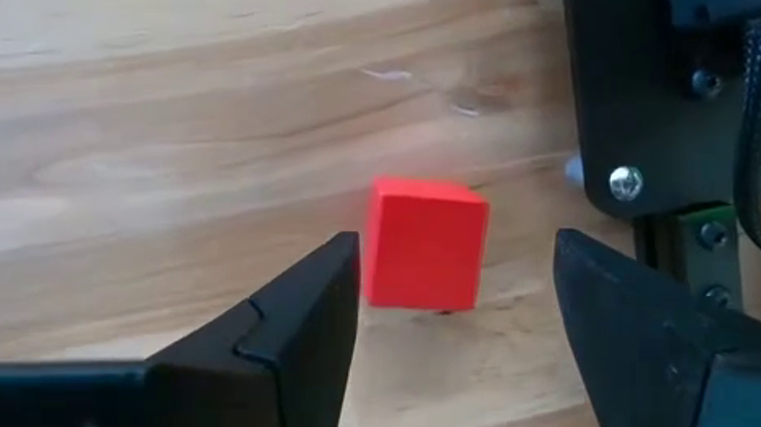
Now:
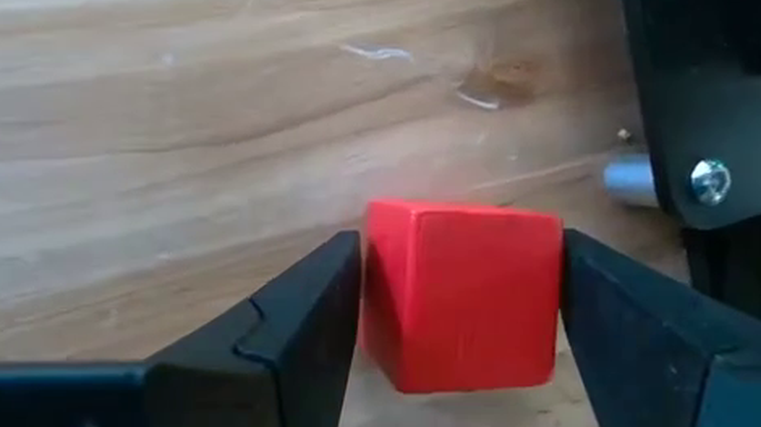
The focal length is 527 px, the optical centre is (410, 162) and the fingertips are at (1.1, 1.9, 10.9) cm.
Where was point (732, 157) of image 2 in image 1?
[648, 165]
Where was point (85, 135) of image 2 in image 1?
[197, 129]
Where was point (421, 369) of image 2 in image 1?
[385, 292]
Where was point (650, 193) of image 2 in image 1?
[582, 188]
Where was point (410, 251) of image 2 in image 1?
[378, 222]
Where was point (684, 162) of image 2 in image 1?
[605, 167]
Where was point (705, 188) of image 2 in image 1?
[620, 188]
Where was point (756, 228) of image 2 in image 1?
[670, 219]
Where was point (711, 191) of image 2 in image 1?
[625, 190]
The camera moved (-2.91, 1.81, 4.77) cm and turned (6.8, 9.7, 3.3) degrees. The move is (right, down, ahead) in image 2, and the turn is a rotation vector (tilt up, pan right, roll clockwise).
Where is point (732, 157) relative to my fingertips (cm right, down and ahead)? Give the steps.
In image 1: (648, 165)
Lens distortion: small
Corrected for the turn = (648, 165) rotated by (-6.8, -9.7, -3.3) degrees = (550, 215)
Disparity in x = 550 - 732 = -182 px
Pixels from centre = 550 - 410 = 140 px
Depth = (focal length * move right - pixels from centre * move ahead) / disparity = (527 * (-2.91) - 140 * 4.77) / (-182) = (-1533.57 - 667.8) / (-182) = -2201.37 / (-182) = 12.1 cm
Right of the camera = (x - centre x) * depth / focal length = (732 - 410) * 12.1 / 527 = 7.4 cm
Down from the camera = (y - centre y) * depth / focal length = (157 - 162) * 12.1 / 527 = -0.1 cm
Offset = (right, down, depth) - fingertips = (7.4, -0.1, 12.1) - (1.1, 1.9, 10.9) = (6.3, -2.0, 1.2) cm
If I closed now, would that point be between the fingertips? no
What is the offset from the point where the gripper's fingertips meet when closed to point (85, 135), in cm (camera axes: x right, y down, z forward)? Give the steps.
In image 1: (197, 129)
Lens distortion: small
Corrected for the turn = (197, 129) rotated by (-6.8, -9.7, -3.3) degrees = (84, 208)
Disparity in y = 208 - 135 = 73 px
Pixels from centre = 208 - 162 = 46 px
Depth = (focal length * move down - pixels from centre * move ahead) / disparity = (527 * 1.81 - 46 * 4.77) / 73 = (953.87 - 219.42) / 73 = 734.45 / 73 = 10.1 cm
Right of the camera = (x - centre x) * depth / focal length = (85 - 410) * 10.1 / 527 = -6.2 cm
Down from the camera = (y - centre y) * depth / focal length = (135 - 162) * 10.1 / 527 = -0.5 cm
Offset = (right, down, depth) - fingertips = (-6.2, -0.5, 10.1) - (1.1, 1.9, 10.9) = (-7.3, -2.4, -0.8) cm
If I closed now, would that point be between the fingertips? no
